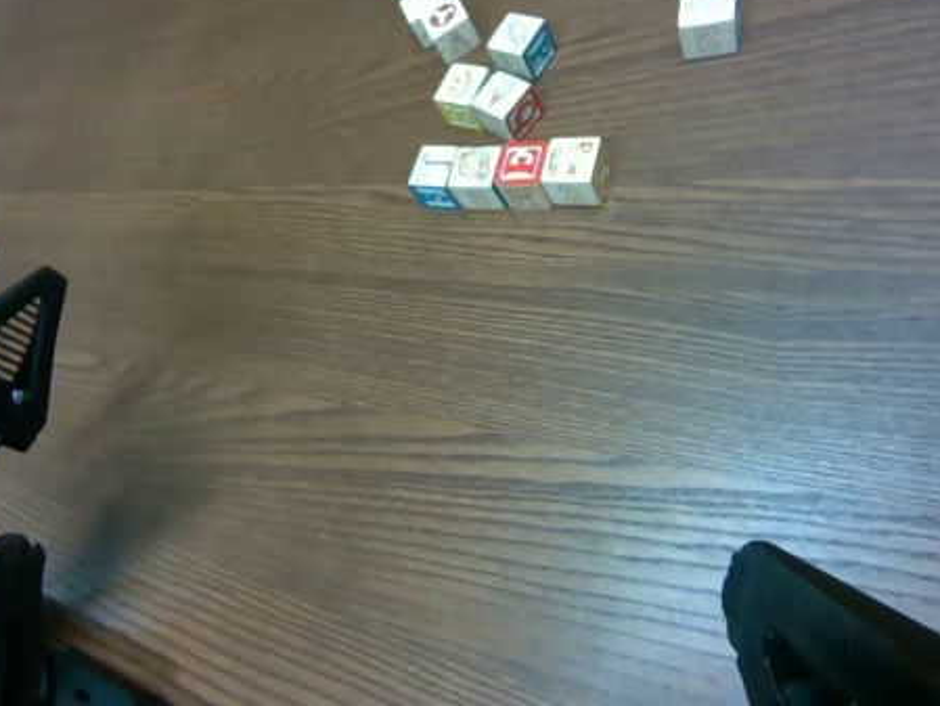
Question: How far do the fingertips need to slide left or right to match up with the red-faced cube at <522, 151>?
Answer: 7.1 centimetres right

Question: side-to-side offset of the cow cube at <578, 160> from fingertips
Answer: 10.0 centimetres right

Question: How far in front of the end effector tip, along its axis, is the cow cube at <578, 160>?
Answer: 32.4 centimetres

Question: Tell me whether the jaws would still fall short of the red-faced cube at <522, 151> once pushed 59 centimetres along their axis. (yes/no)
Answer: No

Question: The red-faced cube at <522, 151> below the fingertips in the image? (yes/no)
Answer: No

